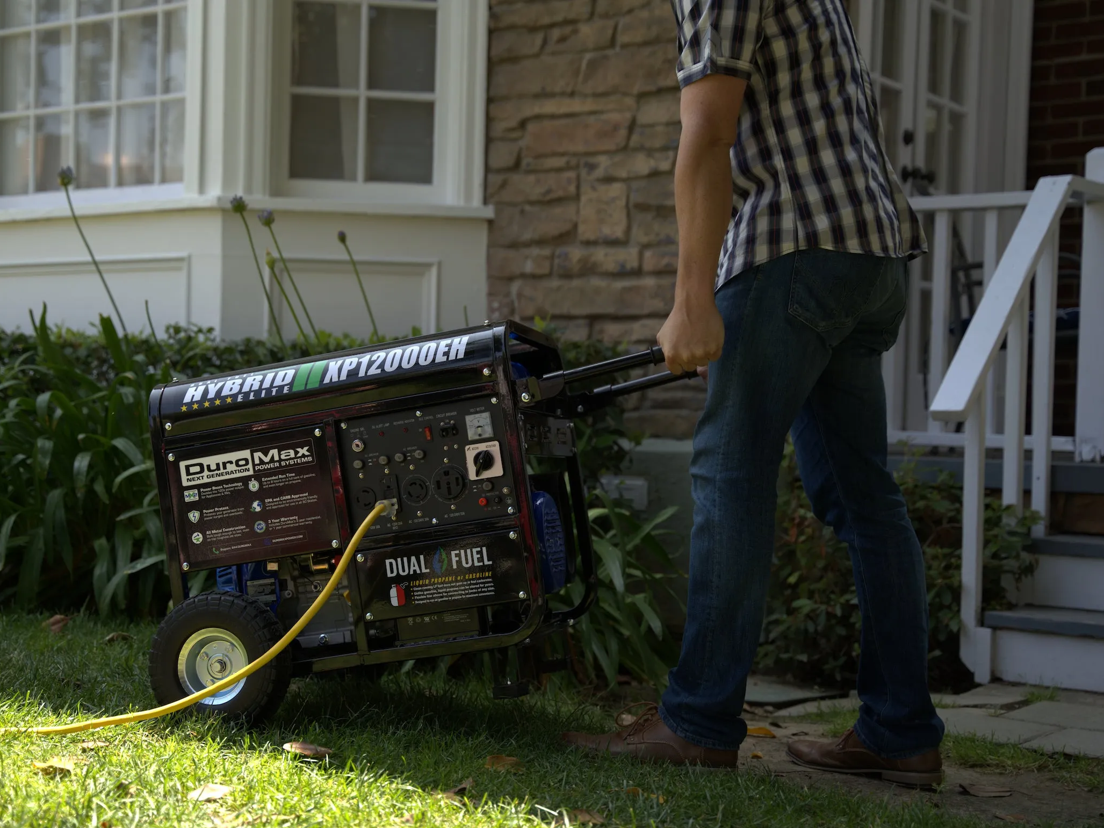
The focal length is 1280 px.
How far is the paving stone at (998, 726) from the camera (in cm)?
333.4
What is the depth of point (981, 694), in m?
3.717
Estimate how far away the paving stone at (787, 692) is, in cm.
393.9
